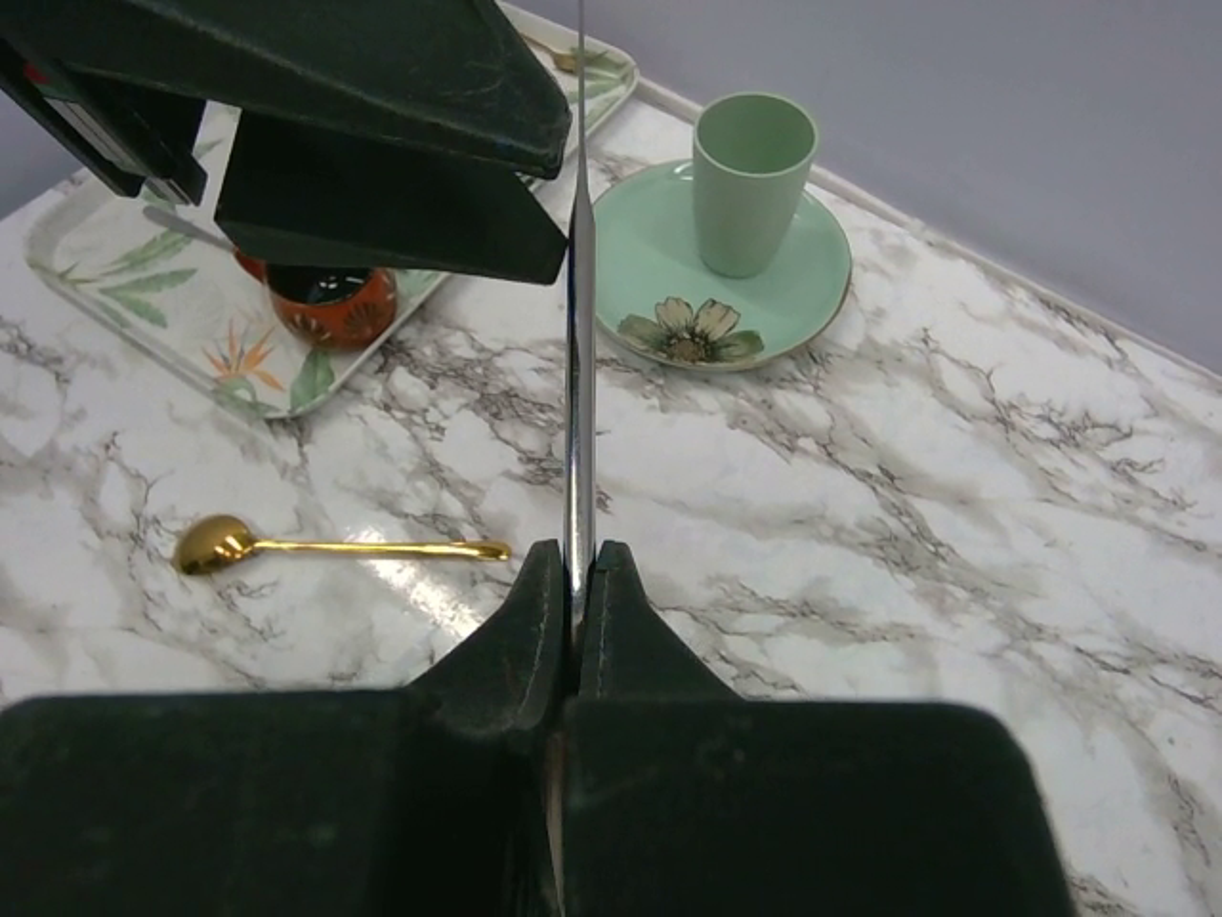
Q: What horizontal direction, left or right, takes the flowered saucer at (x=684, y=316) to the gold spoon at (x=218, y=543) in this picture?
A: left
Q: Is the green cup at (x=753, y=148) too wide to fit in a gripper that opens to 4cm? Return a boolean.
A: true
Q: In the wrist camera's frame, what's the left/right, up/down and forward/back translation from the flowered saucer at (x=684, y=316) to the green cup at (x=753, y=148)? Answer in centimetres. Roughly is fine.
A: 4cm to the right, 11cm up, 3cm back
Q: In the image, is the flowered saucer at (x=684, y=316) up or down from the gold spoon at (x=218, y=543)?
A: up
